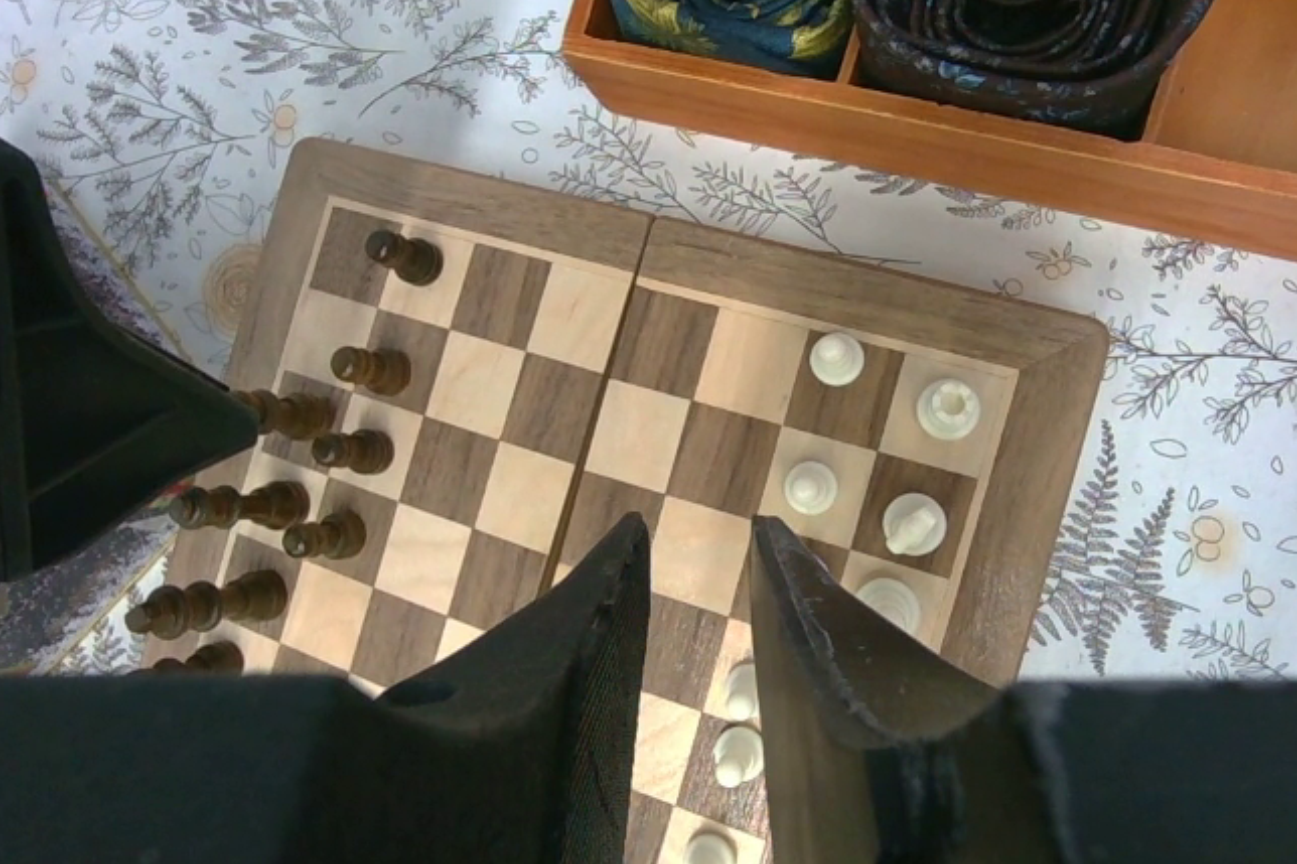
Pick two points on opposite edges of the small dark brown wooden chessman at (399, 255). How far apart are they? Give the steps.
Physical span: about 2.6 cm
Endpoints: (365, 244), (440, 269)
Apparent span = sqrt((440 - 365)^2 + (269 - 244)^2) = 79 px
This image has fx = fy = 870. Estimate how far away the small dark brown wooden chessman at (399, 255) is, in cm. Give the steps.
Distance = focal length * physical span / apparent span = 870 * 2.6 / 79 = 28.6 cm
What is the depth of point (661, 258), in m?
0.278
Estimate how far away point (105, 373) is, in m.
0.206
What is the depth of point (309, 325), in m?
0.308
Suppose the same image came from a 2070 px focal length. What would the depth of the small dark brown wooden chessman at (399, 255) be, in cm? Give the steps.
Distance = focal length * physical span / apparent span = 2070 * 2.6 / 79 = 68.1 cm
